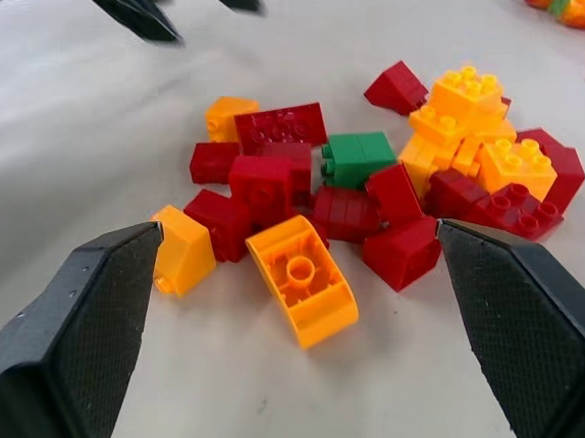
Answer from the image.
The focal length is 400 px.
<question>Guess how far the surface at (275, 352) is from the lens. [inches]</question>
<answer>7.7 in or so.</answer>
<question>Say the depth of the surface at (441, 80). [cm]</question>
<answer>I'd say 25.5 cm.</answer>
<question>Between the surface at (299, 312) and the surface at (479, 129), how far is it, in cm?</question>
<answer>roughly 17.4 cm</answer>
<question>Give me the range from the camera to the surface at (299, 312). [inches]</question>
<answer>Approximately 7.0 in.</answer>
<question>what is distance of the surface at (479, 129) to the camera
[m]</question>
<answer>Maybe 0.260 m.</answer>
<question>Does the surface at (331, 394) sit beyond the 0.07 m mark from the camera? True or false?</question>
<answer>True</answer>
